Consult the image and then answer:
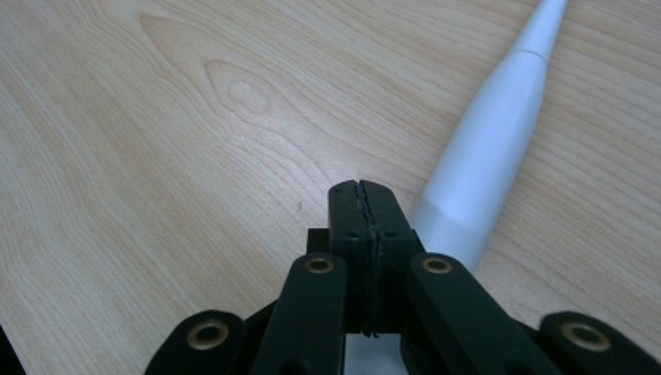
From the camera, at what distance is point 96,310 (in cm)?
12.6

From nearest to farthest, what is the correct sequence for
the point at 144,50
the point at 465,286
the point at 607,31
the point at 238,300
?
the point at 465,286
the point at 238,300
the point at 607,31
the point at 144,50

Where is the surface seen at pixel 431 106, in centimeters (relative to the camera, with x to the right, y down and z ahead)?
(4.2, -3.4, 14.5)

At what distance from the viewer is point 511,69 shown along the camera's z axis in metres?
0.136

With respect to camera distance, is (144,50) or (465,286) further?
(144,50)

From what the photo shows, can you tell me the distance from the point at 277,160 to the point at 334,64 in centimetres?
5.4

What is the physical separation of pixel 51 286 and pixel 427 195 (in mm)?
145

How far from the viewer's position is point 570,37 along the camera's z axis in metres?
0.150

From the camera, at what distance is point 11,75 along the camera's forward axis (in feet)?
0.592

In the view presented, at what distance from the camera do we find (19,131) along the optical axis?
0.165m

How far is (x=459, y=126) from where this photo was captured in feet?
0.440

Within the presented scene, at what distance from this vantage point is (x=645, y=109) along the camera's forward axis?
133 millimetres

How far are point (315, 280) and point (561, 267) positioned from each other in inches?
3.69

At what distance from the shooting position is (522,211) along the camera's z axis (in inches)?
4.88

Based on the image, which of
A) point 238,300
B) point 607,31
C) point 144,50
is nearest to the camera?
point 238,300

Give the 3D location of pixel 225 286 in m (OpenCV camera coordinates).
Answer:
(-0.038, 0.036, 0.125)

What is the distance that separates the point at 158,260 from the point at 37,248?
54mm

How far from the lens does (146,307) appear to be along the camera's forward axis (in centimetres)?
12.5

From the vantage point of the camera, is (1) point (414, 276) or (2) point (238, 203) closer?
(1) point (414, 276)

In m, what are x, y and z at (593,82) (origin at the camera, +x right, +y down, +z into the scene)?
(0.107, -0.043, 0.141)

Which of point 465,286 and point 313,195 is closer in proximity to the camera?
point 465,286

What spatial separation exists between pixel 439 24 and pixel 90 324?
0.190 meters
